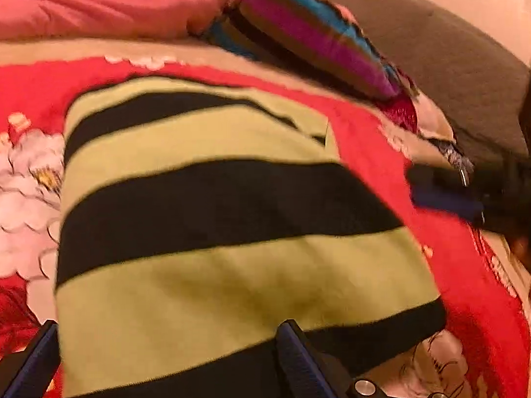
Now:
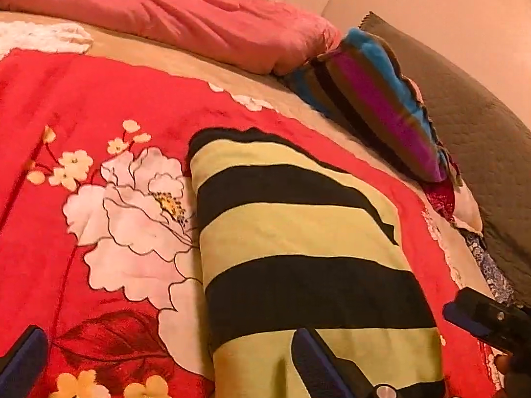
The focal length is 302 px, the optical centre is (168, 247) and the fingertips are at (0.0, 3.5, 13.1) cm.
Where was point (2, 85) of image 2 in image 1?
out of view
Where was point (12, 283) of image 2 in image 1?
out of view
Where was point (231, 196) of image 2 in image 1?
[86, 142]
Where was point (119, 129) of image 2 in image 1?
[4, 125]
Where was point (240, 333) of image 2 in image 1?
[72, 275]
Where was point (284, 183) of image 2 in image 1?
[145, 112]
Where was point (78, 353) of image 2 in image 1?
out of view
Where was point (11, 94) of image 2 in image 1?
out of view
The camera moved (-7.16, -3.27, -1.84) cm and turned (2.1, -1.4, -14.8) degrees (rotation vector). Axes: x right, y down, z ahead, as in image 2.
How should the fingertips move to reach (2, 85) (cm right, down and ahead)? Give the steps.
In image 1: out of view, so can't triangulate
Estimated depth ≈ 22.7 cm
Right of the camera ≈ -16.0 cm
Down from the camera ≈ -15.5 cm
Offset = (right, down, depth) - fingertips = (-16.0, -15.5, 22.7) - (0.0, 3.5, 13.1) = (-16.0, -19.0, 9.6) cm
Between the fingers? no
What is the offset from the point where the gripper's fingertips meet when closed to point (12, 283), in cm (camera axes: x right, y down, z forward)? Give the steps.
In image 1: out of view, so can't triangulate
Estimated depth ≈ 15.0 cm
Right of the camera ≈ -8.6 cm
Down from the camera ≈ 2.0 cm
Offset = (right, down, depth) - fingertips = (-8.6, 2.0, 15.0) - (0.0, 3.5, 13.1) = (-8.6, -1.5, 1.9) cm
Between the fingers? no
